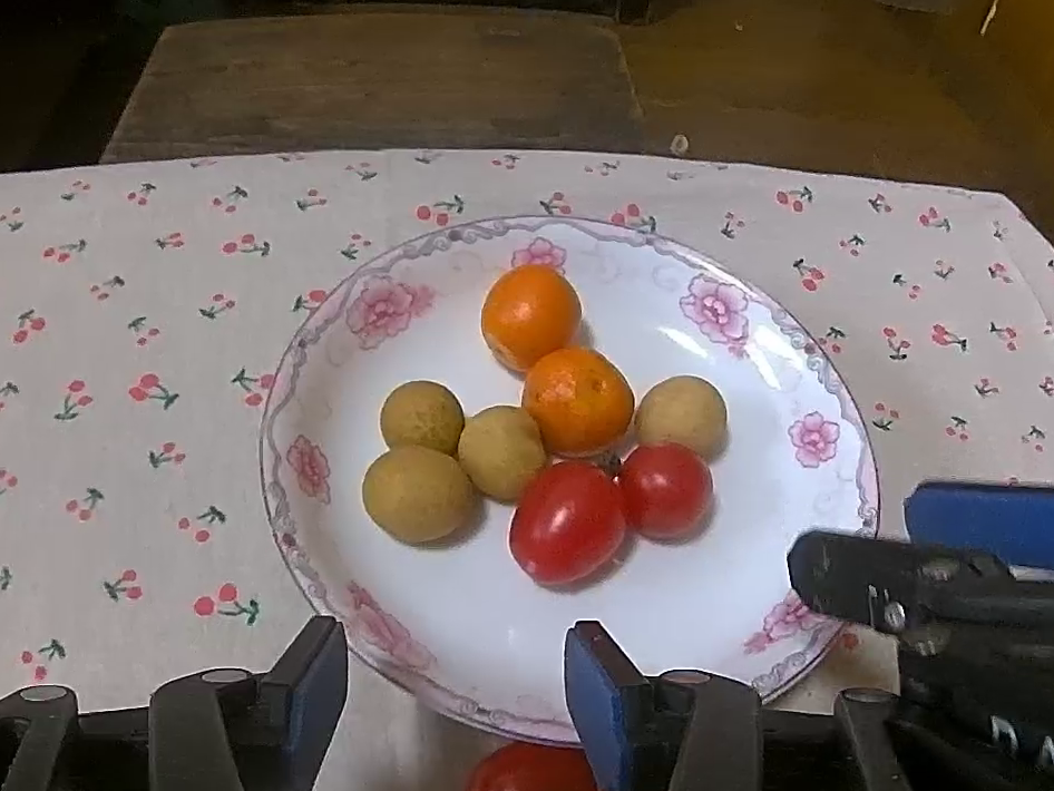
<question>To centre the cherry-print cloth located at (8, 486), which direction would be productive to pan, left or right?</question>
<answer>Left.</answer>
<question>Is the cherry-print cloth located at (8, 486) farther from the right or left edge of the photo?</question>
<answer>Right.</answer>
